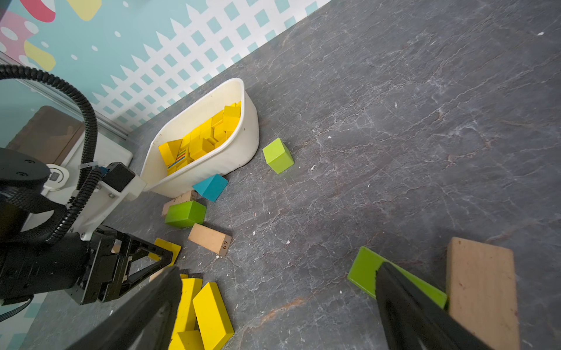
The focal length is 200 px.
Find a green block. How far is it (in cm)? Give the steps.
Location: (275, 151)
Endpoints: (269, 144), (286, 169)
Apparent size = sqrt((286 - 269)^2 + (169 - 144)^2) = 30 px
True size ≈ 4.1 cm
Distance = focal length * true size / apparent size = 200 * 4.1 / 30 = 27.3 cm
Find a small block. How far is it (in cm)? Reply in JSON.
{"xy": [207, 237], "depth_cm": 28.3}
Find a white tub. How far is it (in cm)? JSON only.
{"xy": [236, 151], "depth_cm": 29.8}
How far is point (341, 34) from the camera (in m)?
0.374
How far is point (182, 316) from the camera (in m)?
0.244
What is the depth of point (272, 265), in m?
0.231
